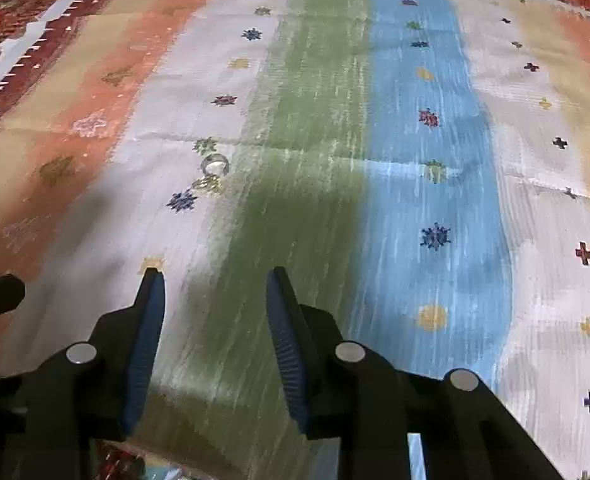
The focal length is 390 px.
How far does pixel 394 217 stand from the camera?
0.911ft

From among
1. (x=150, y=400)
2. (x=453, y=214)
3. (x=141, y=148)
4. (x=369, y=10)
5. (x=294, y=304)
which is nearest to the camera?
(x=294, y=304)

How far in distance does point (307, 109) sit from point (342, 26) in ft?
0.500

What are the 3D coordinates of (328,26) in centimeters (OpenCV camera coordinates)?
(4.8, -24.3, 40.1)

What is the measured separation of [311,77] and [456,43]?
19.3cm

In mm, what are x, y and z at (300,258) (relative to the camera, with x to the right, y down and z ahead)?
(4, 13, 264)

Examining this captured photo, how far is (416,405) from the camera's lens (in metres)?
0.078

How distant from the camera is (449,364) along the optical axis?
0.726ft

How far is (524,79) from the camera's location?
0.352 metres

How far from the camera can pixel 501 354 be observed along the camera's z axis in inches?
8.76

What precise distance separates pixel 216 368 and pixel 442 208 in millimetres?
194

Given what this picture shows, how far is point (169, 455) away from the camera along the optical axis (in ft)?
0.653

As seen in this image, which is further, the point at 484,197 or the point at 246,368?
the point at 484,197

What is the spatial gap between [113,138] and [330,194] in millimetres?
206

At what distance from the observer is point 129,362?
0.076m

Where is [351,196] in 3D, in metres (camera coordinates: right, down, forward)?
(0.043, -0.032, 0.288)

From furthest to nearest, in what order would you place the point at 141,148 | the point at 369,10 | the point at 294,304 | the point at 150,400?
the point at 369,10 > the point at 141,148 > the point at 150,400 > the point at 294,304

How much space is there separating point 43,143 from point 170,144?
0.477 ft

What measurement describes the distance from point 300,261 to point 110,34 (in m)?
0.405

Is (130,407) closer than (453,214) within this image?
Yes

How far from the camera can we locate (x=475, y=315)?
0.774 feet

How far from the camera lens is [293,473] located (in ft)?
0.636

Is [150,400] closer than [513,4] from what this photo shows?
Yes
